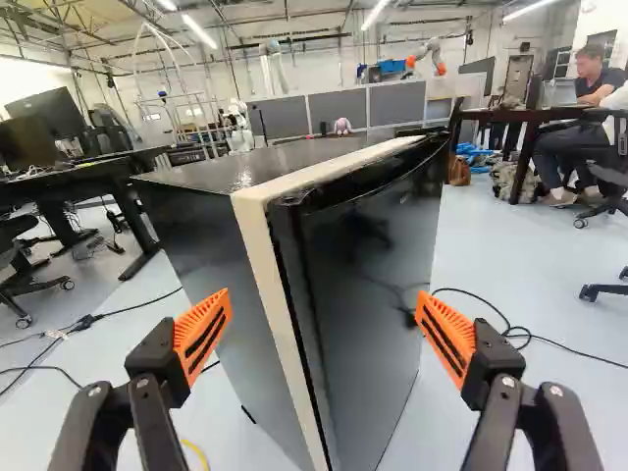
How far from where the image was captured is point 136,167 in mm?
1791

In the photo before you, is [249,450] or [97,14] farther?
[97,14]

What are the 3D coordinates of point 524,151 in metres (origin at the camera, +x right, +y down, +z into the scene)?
(1.656, -0.774, 1.904)

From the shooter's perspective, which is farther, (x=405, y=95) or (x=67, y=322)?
(x=405, y=95)

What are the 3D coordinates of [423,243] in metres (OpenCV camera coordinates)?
(0.208, -0.003, 0.490)

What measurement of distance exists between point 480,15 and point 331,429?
8.940 meters

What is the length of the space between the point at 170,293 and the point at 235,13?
286.92 inches

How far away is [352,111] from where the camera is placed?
3374 millimetres

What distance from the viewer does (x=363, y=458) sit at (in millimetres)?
501

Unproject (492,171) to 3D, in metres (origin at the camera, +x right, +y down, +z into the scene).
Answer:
(1.626, -0.716, 2.248)

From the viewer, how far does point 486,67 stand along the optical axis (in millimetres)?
5410

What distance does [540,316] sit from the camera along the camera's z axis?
1037 millimetres

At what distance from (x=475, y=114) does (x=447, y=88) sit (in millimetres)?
1325

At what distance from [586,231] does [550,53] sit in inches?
270.45

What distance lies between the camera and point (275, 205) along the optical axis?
0.639 ft

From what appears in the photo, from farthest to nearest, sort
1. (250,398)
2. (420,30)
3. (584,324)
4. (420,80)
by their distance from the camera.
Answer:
(420,30) → (420,80) → (584,324) → (250,398)

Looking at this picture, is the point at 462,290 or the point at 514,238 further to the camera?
the point at 514,238

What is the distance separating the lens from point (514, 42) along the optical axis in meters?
5.705

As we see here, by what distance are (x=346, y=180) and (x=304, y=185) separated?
0.158 feet

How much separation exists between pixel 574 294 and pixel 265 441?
1.507m

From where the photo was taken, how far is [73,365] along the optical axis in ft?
3.327

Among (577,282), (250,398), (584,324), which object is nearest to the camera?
(250,398)

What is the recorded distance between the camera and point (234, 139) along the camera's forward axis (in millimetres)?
2690
